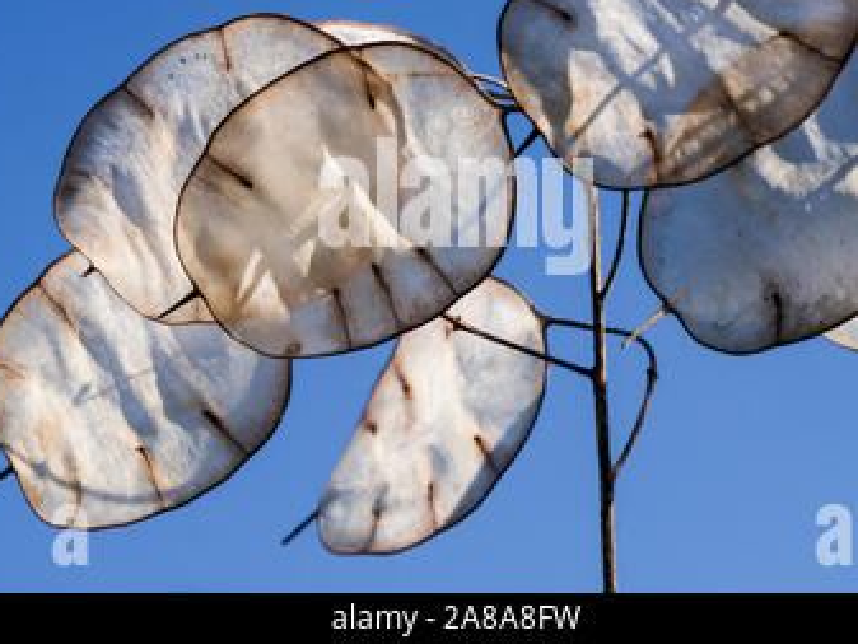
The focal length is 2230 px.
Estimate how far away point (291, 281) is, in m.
0.224
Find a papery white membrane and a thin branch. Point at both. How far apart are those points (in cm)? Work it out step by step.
Papery white membrane: at (120, 403), depth: about 25.6 cm
Thin branch: at (604, 406), depth: about 24.2 cm
Gap in the image plane: about 5.5 cm
Depth gap = 25.6 - 24.2 = 1.4 cm
Total distance = sqrt(gap in the image plane^2 + depth gap^2) = sqrt(5.5^2 + 1.4^2) = 5.7 cm
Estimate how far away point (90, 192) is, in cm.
24.3
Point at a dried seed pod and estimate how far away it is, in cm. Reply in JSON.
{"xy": [683, 16], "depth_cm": 22.2}
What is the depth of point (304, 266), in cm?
22.4
